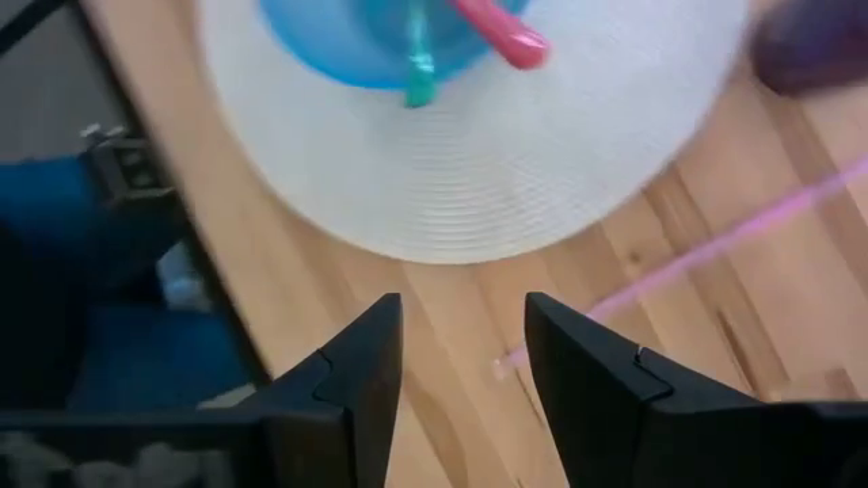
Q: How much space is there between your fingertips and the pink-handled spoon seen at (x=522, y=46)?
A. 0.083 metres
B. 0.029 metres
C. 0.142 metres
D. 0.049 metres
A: C
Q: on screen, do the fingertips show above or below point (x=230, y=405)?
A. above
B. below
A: A
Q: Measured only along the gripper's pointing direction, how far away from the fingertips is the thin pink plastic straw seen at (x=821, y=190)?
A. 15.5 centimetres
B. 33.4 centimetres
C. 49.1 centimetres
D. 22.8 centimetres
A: A
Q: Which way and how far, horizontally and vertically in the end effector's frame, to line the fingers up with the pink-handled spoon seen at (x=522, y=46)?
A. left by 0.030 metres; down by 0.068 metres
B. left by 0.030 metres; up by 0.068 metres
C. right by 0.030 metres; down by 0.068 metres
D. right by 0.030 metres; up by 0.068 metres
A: D
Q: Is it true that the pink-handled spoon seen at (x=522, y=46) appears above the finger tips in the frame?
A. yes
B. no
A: A
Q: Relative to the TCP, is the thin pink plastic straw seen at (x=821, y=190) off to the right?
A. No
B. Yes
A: B
